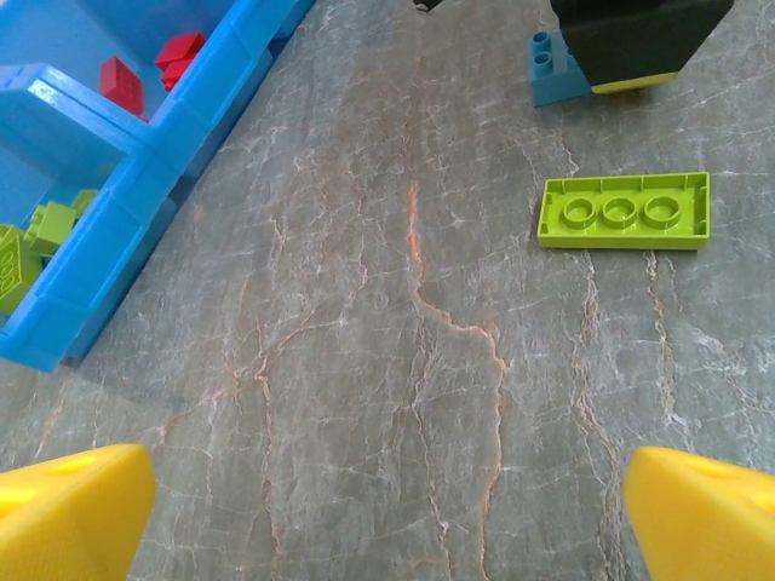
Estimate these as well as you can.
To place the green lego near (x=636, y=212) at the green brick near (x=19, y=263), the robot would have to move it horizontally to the left in the image.
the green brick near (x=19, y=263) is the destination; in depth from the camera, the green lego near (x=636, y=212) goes farther
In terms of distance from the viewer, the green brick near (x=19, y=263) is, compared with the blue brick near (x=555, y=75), farther.
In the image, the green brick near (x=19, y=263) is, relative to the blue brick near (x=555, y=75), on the left.
